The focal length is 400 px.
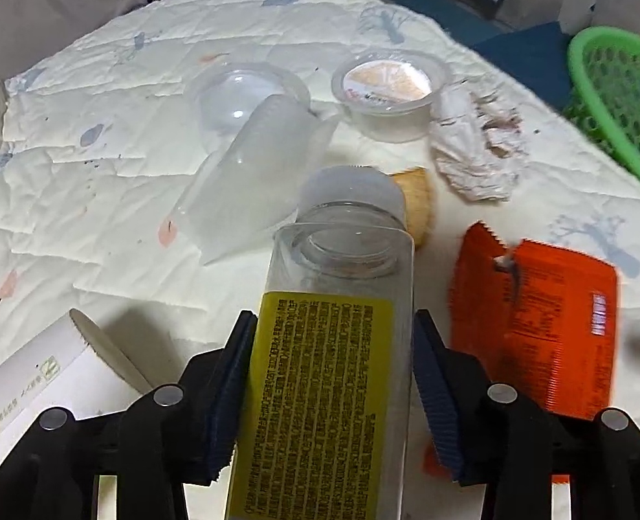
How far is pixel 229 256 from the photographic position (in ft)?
0.644

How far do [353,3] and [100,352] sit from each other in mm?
352

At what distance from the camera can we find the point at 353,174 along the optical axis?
13.4 centimetres

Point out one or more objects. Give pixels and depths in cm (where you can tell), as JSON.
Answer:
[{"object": "clear bottle", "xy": [332, 362]}, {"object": "bed", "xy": [74, 181], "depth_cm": 23.2}]

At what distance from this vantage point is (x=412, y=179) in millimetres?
179

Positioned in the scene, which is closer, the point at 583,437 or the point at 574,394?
the point at 583,437

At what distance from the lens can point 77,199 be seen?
224mm

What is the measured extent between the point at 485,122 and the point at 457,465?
15.5cm

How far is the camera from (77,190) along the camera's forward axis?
22.8 centimetres

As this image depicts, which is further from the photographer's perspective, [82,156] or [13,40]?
[13,40]

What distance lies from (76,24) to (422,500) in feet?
3.484

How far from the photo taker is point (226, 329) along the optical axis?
179 millimetres

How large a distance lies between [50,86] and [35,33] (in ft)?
2.149

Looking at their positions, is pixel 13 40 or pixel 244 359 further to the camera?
pixel 13 40

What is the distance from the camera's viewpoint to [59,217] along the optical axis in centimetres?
21.8

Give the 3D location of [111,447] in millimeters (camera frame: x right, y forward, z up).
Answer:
(-44, 70, -41)

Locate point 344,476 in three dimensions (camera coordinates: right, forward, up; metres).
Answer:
(0.005, 0.079, -0.048)

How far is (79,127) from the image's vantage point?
26.1 centimetres
